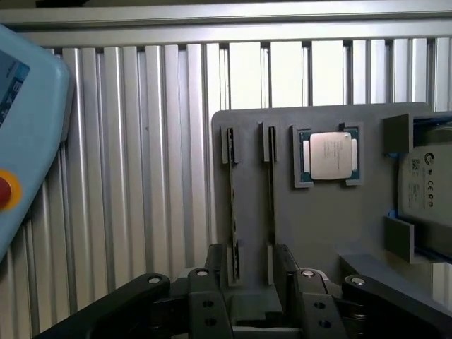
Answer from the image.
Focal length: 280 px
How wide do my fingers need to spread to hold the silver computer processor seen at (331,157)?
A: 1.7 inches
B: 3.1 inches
A

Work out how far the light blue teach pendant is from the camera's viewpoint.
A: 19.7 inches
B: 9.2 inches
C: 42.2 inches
B

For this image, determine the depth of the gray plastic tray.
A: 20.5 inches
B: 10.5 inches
B

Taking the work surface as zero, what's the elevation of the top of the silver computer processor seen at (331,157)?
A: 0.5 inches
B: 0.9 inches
B

